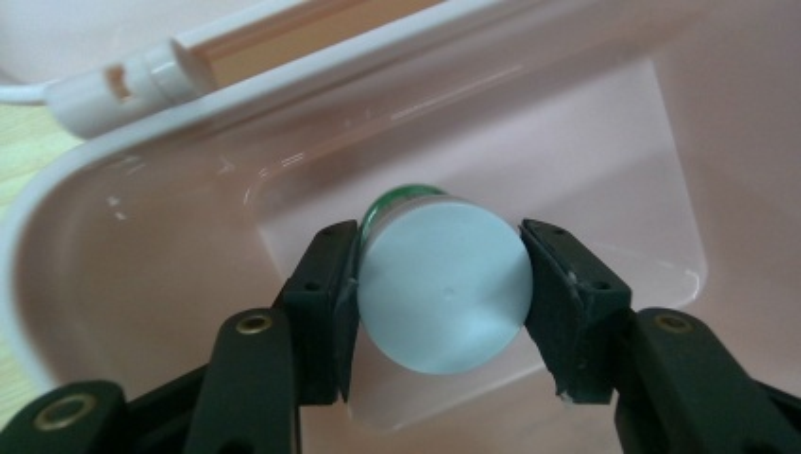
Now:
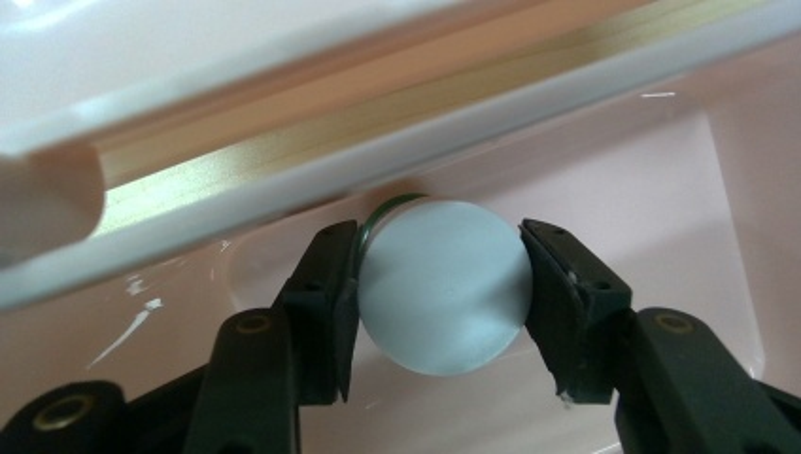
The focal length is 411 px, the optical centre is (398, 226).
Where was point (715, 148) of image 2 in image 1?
[660, 87]
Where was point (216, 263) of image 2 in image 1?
[246, 199]
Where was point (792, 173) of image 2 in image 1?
[717, 102]
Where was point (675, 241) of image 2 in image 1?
[629, 168]
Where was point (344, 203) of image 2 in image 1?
[350, 144]
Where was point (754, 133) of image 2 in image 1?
[688, 71]
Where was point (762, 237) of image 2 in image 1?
[699, 160]
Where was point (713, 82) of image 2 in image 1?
[654, 30]
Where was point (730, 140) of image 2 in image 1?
[671, 80]
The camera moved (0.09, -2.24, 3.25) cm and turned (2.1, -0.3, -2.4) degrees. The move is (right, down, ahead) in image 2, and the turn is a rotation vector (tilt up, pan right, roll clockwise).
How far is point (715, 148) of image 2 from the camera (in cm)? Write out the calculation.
Same point in image 1: (660, 87)
Lens distortion: small
Without the rotation = (660, 87) rotated by (-2.1, 0.3, 2.4) degrees = (665, 114)
Parallax in x = 665 - 715 = -50 px
Pixels from centre = 665 - 398 = 267 px
Depth = (focal length · move right - pixels from centre · move ahead) / parallax = (411 · 0.09 - 267 · 3.25) / (-50) = (36.99 - 867.75) / (-50) = -830.76 / (-50) = 16.6 cm
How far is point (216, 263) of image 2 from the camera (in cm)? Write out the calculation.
Same point in image 1: (246, 199)
Lens distortion: small
Without the rotation = (246, 199) rotated by (-2.1, 0.3, 2.4) degrees = (250, 208)
Parallax in y = 208 - 263 = -55 px
Pixels from centre = 208 - 226 = -18 px
Depth = (focal length · move down - pixels from centre · move ahead) / parallax = (411 · (-2.24) - (-18) · 3.25) / (-55) = (-920.64 - (-58.5)) / (-55) = -862.14 / (-55) = 15.7 cm
